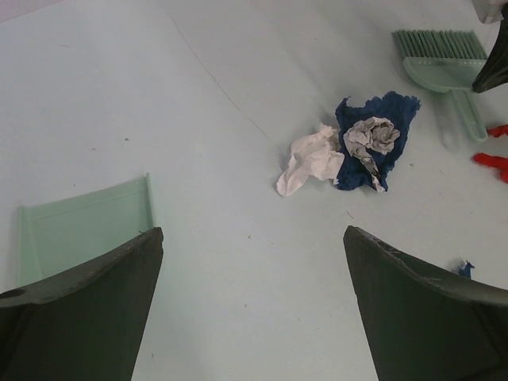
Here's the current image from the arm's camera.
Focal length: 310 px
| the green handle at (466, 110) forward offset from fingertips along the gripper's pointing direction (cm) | 26 |
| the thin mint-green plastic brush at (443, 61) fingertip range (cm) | 43 |
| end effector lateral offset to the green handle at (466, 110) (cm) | right: 28 |
